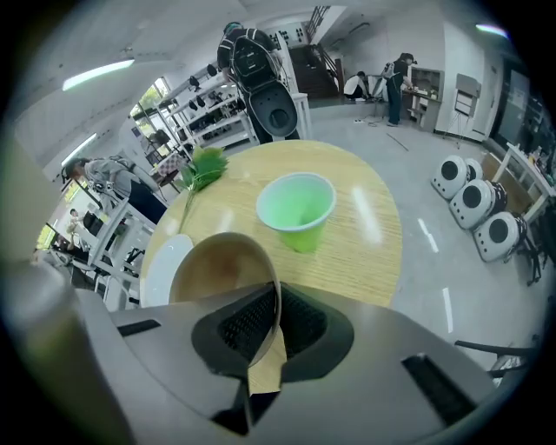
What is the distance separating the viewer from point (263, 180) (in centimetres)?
28.4

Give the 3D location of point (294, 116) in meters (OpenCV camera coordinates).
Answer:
(0.127, -0.802, 0.865)

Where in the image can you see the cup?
[297, 208]

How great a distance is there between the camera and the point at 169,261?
0.213 m

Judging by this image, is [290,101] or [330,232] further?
[290,101]

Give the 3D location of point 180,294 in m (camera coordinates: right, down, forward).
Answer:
(-0.116, 0.089, 0.122)

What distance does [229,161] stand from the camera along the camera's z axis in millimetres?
420

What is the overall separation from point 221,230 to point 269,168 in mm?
187

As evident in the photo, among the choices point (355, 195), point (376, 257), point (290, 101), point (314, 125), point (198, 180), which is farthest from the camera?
point (314, 125)

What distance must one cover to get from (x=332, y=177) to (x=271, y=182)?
0.123 meters

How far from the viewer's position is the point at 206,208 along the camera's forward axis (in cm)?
28.7

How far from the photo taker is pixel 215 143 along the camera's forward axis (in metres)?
3.023

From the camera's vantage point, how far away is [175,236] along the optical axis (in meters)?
0.250

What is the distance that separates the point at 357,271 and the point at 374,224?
6.9 cm

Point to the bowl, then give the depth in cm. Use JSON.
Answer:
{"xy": [213, 272], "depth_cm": 13.9}

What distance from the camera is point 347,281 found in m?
0.124

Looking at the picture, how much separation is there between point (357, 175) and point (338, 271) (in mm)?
179

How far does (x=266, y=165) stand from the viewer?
0.322 metres

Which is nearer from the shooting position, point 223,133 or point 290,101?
point 290,101
